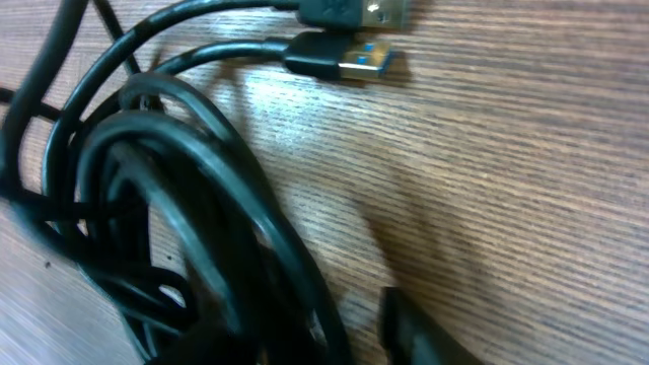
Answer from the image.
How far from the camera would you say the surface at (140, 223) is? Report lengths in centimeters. 12.1
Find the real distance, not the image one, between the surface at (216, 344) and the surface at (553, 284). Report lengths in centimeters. 8.2
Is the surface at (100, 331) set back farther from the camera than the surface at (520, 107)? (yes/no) yes
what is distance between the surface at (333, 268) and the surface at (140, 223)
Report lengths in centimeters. 7.3
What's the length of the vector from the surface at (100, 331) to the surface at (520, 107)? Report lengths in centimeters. 20.6
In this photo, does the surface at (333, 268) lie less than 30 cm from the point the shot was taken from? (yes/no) yes
